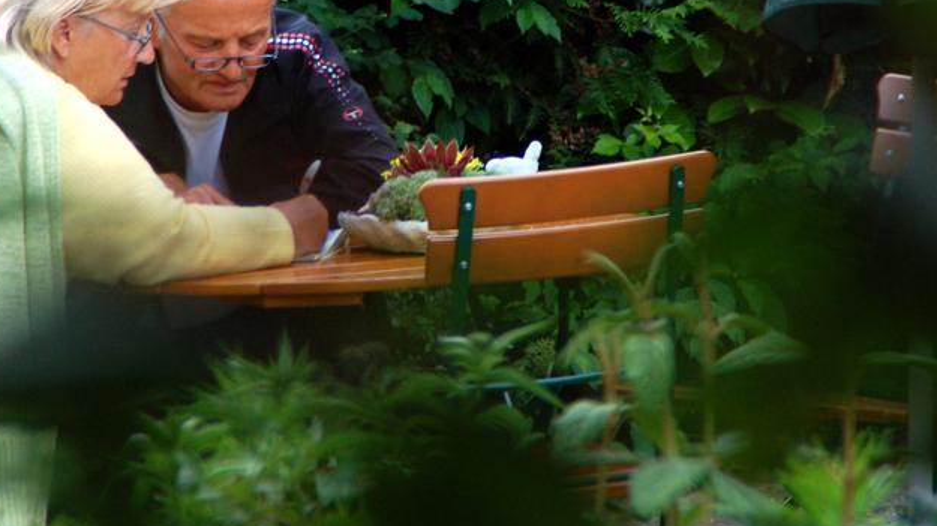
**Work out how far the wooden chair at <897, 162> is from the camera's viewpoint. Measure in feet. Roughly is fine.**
12

